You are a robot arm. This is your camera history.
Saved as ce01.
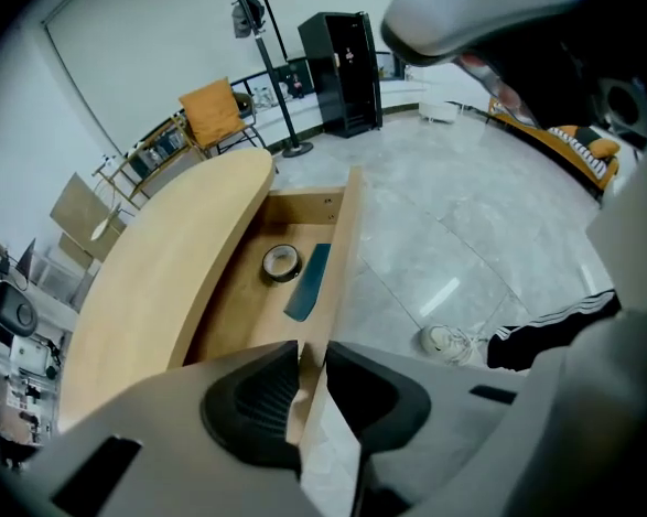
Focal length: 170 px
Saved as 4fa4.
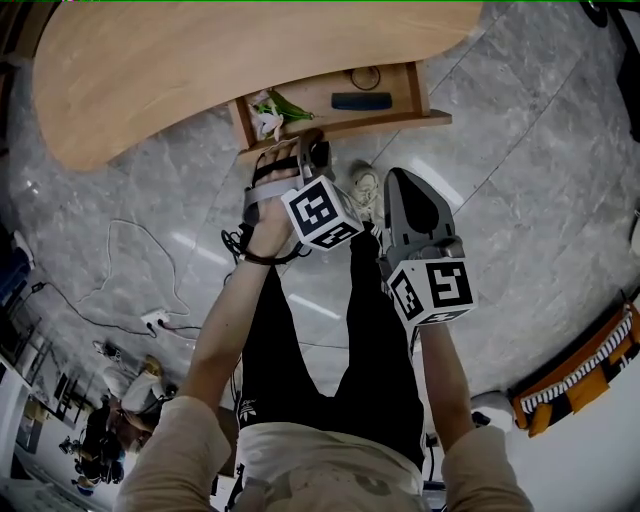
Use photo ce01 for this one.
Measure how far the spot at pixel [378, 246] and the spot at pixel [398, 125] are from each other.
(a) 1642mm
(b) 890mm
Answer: (a) 1642mm
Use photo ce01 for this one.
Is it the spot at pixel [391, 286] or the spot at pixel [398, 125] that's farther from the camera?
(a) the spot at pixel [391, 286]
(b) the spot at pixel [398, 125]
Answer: (b) the spot at pixel [398, 125]
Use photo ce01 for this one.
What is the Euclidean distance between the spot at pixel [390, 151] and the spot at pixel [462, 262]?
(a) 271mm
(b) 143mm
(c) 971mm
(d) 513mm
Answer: (c) 971mm
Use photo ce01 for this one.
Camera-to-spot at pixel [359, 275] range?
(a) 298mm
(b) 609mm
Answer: (b) 609mm
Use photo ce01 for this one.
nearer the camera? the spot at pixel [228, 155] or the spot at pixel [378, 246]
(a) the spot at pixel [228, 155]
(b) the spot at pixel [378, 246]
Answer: (a) the spot at pixel [228, 155]
